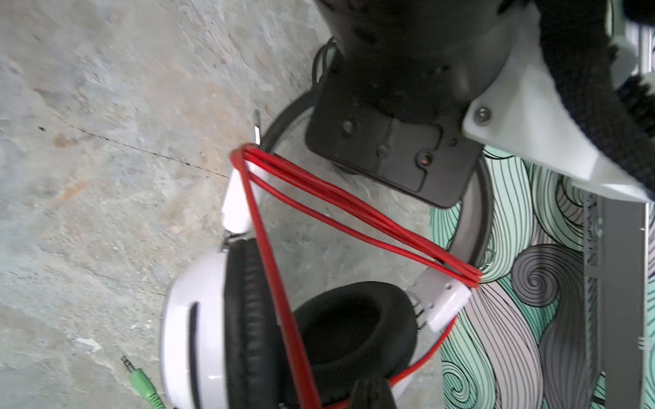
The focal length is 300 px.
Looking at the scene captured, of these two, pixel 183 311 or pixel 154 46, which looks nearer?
pixel 183 311

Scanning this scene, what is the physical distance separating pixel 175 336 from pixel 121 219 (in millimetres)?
244

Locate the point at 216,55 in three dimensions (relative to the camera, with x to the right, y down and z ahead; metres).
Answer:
(-0.135, -0.175, 0.418)

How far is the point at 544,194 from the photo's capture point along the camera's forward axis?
0.54 meters

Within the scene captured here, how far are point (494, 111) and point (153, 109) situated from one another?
37.7cm

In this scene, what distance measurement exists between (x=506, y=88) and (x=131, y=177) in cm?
37.4

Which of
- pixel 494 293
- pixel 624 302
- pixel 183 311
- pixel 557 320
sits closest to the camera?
pixel 183 311

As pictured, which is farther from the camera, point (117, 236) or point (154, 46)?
point (154, 46)

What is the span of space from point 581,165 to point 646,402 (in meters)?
0.65

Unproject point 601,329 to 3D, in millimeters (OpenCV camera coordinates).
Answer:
(379, 163, 366)

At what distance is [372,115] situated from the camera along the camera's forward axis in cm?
11.6

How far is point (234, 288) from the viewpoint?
0.523 ft

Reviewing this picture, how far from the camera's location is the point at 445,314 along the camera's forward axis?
183 mm

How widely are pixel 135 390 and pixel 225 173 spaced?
0.25 m

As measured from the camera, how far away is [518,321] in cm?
59.5

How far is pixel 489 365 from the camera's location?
655 mm

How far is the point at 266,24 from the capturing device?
46.1 centimetres

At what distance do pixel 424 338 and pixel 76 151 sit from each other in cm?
36.0

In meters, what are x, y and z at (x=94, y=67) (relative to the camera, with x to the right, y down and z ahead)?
(-0.227, -0.126, 0.346)

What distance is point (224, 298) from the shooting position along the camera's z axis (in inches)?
6.19

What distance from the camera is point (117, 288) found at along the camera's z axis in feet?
1.14

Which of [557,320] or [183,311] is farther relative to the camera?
[557,320]

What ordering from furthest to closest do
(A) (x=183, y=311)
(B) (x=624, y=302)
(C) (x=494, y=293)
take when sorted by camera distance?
(C) (x=494, y=293) → (B) (x=624, y=302) → (A) (x=183, y=311)
